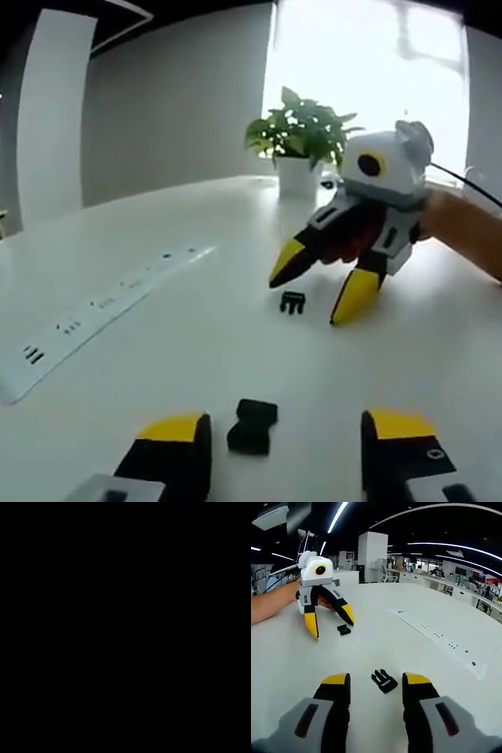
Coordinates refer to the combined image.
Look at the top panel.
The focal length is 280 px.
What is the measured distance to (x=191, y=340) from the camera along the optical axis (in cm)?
18.3

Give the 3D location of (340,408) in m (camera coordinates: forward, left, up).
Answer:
(0.125, -0.047, -0.083)

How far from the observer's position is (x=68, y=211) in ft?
6.702

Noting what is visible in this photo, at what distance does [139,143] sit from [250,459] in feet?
9.454

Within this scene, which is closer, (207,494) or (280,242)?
(207,494)

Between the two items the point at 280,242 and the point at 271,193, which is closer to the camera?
the point at 280,242

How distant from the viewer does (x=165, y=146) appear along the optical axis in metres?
2.411

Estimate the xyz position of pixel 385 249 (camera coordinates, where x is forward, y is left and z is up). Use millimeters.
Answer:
(212, -111, 4)

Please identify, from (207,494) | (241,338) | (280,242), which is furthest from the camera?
(280,242)

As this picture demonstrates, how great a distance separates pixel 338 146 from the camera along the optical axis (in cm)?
79.1

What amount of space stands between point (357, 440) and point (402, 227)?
0.184m

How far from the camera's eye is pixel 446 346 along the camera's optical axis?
167 millimetres

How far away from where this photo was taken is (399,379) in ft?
0.463

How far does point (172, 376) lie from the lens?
0.149 metres

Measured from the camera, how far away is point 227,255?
33.9 cm

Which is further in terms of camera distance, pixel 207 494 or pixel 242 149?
pixel 242 149

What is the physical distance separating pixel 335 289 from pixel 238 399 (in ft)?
0.522

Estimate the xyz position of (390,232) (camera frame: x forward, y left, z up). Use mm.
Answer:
(222, -121, 19)

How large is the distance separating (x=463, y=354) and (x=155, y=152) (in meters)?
2.756

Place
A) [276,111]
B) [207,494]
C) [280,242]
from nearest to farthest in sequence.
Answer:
1. [207,494]
2. [280,242]
3. [276,111]

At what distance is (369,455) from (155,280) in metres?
0.246

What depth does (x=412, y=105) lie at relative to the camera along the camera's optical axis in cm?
175.2

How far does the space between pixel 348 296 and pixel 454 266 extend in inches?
10.65
